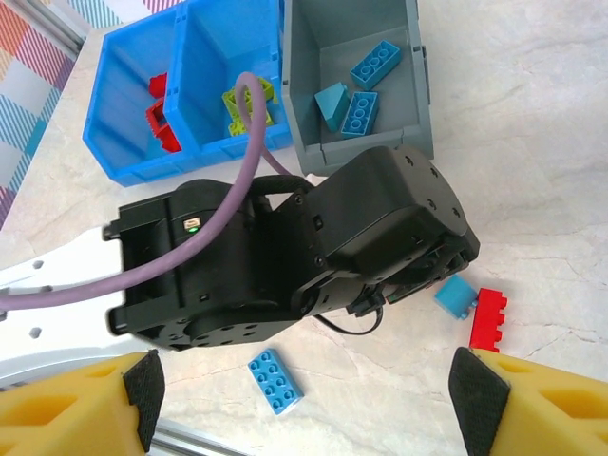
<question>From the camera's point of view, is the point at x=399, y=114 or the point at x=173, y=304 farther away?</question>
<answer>point at x=399, y=114</answer>
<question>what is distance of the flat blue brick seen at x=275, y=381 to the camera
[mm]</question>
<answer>401</answer>
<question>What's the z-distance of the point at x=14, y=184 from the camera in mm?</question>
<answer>785</answer>
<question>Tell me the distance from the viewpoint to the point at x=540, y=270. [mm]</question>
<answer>368</answer>
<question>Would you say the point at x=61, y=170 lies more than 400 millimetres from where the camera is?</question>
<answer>yes</answer>
